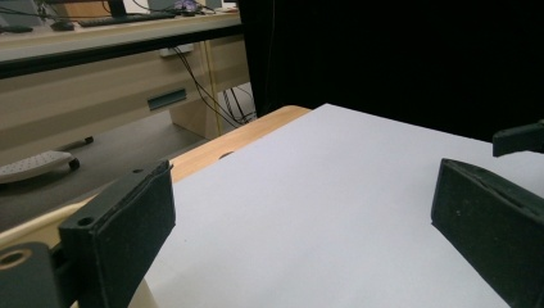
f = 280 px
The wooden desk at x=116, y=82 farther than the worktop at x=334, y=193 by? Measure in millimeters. ~900 millimetres
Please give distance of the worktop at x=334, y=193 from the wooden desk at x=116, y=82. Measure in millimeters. ~1243 millimetres
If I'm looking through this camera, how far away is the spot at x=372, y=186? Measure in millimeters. ~347 millimetres
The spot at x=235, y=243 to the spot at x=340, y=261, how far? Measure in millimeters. ~104 millimetres
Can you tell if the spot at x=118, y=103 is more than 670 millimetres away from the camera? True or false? true
